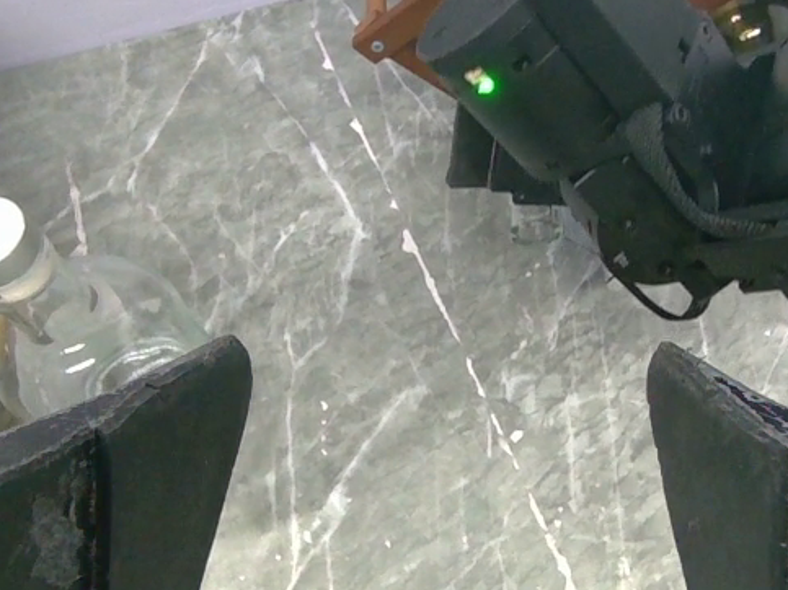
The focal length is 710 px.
- the bottle seen at <95, 321> lateral side relative to the gripper: left
- gripper approach distance the bottle seen at <95, 321> (mm): 101
